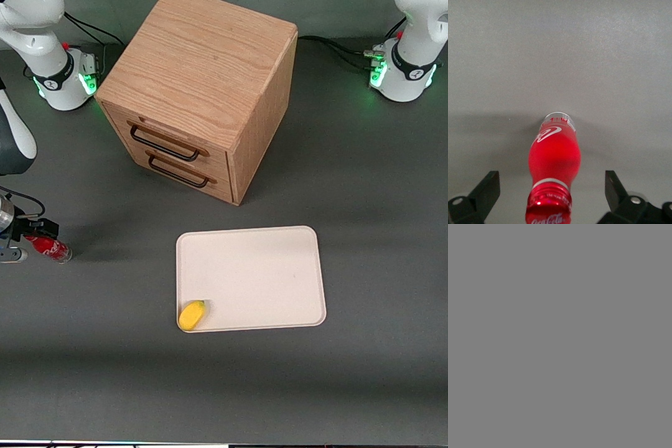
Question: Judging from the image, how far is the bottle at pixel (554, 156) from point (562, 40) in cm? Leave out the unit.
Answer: 18.1

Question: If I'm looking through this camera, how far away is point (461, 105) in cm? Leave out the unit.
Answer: 28.0

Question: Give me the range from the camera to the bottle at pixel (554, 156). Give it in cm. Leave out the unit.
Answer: 15.4

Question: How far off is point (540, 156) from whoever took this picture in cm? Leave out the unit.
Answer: 15.7

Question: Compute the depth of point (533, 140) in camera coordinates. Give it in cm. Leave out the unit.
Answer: 28.8

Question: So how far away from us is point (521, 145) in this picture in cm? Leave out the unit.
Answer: 28.9

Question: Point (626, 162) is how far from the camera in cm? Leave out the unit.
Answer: 29.3

